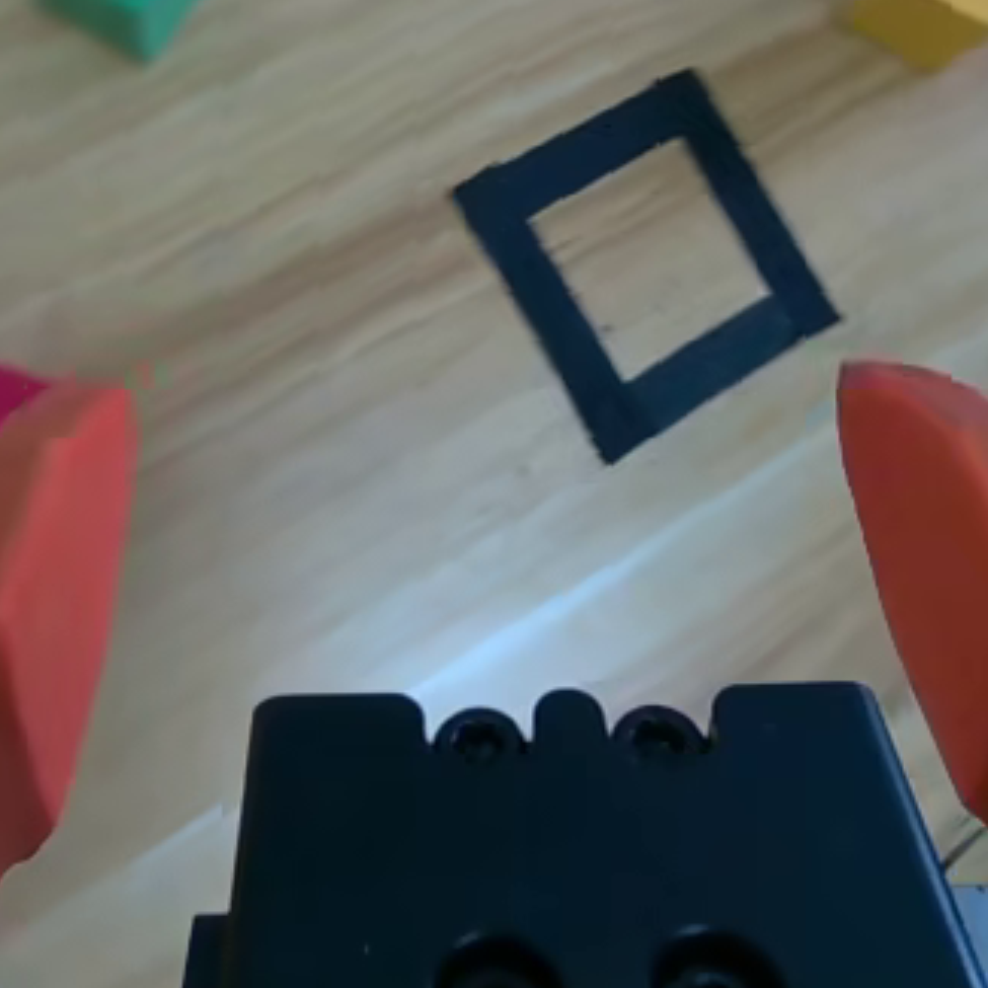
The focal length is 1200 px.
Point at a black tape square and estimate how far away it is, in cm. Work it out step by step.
Location: (621, 414)
Endpoints: (572, 130), (722, 390)
Size in pixels = sqrt((722 - 572)**2 + (390 - 130)**2) = 300 px
Actual size ~ 10.0 cm
Depth = focal length * actual size / size in pixels = 1200 * 10.0 / 300 = 40.0 cm
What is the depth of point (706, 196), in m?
0.408
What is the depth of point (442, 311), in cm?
38.3
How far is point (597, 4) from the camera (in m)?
0.413
